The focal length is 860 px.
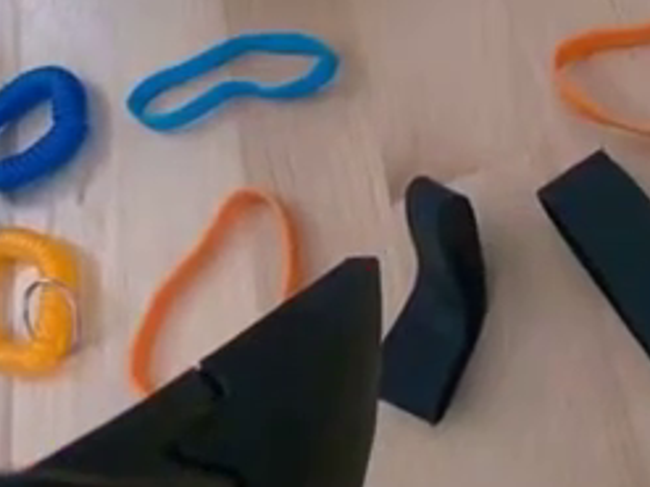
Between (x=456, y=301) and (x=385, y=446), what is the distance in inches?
1.63

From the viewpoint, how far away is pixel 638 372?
193 mm

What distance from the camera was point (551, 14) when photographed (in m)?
0.230

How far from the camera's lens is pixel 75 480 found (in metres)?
0.041

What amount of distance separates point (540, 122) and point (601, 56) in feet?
0.079

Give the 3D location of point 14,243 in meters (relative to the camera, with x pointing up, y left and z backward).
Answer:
(0.001, 0.102, -0.309)

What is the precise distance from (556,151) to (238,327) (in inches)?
4.11

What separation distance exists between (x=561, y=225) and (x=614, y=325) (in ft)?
0.088

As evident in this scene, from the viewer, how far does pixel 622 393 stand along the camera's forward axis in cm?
19.3

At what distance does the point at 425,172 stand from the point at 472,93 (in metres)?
0.026

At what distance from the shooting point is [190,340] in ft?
0.866

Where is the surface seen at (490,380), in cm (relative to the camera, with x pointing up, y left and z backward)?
(-3.3, -4.1, -21.1)

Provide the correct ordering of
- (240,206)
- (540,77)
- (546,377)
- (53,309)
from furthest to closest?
(53,309) > (240,206) > (540,77) > (546,377)

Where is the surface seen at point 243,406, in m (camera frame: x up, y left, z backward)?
(-0.012, 0.006, -0.069)

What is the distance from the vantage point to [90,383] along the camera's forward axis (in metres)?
0.280

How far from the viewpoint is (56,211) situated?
311mm

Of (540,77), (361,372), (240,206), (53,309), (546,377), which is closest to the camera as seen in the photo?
(361,372)

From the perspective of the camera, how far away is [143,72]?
0.309 metres

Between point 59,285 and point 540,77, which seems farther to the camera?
point 59,285

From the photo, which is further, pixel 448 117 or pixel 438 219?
pixel 448 117

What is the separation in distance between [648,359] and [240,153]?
0.465ft

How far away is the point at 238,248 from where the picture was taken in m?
0.265

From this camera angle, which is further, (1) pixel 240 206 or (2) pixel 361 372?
(1) pixel 240 206
